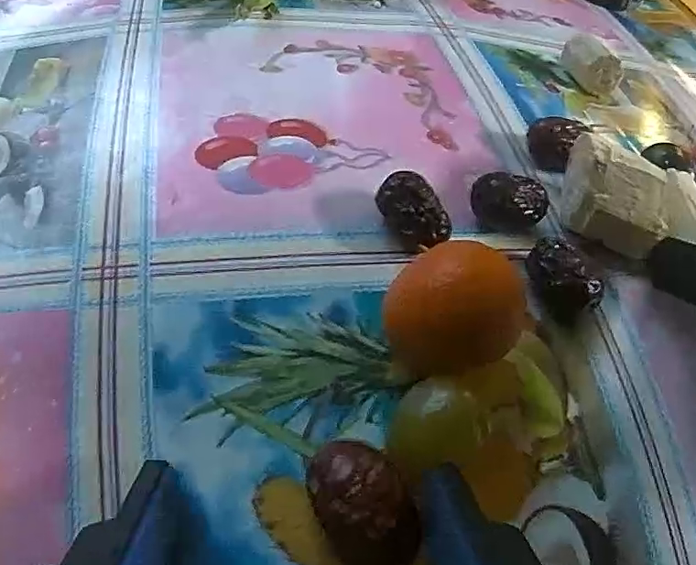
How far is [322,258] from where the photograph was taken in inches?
6.03

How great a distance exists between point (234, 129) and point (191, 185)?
29mm

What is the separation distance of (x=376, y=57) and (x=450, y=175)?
0.070 m

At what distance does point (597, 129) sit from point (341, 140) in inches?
4.65

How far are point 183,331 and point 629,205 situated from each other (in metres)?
0.133

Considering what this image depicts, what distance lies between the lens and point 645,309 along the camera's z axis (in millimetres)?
166

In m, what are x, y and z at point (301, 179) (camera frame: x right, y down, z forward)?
(-0.014, -0.031, 0.169)

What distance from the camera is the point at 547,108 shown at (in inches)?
8.69

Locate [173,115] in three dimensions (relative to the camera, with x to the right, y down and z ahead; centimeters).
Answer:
(-5.7, -5.6, 17.7)

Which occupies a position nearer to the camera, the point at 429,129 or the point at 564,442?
the point at 564,442

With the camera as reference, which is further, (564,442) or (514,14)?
(514,14)

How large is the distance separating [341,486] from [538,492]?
53 millimetres

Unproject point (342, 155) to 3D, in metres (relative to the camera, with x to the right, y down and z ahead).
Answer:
(-0.002, -0.041, 0.178)

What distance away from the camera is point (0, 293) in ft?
0.422

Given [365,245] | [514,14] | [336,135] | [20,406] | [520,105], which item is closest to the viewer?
[20,406]

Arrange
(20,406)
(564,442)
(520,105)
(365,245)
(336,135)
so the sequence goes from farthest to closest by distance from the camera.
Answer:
(520,105), (336,135), (365,245), (564,442), (20,406)

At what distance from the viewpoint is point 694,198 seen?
0.164 m

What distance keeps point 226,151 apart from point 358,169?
0.042 meters

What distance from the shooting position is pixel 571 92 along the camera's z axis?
0.235m

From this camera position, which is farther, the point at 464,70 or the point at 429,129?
the point at 464,70

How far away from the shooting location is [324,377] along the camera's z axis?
0.133 meters

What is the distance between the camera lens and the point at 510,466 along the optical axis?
0.129 metres

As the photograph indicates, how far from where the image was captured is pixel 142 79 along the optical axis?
0.187 metres
